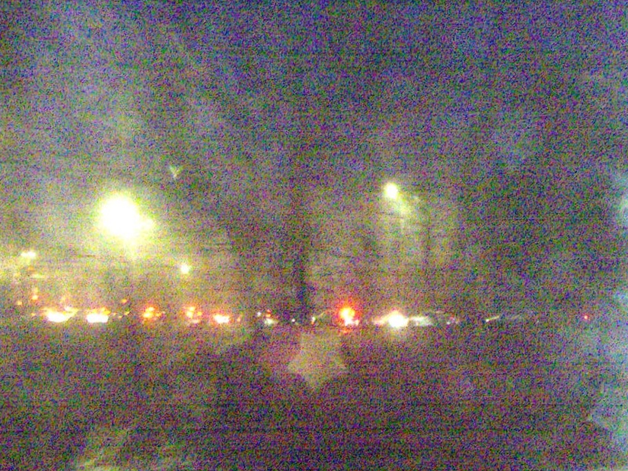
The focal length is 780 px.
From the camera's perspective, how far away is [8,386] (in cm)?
970

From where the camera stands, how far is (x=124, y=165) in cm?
1407

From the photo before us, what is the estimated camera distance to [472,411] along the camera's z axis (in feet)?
28.9

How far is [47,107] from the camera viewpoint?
25.4ft

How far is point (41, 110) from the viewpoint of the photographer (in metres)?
7.74

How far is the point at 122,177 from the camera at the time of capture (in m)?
13.1

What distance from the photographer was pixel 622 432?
28.8 feet

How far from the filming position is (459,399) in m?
10.1

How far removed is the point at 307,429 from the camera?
9.38m
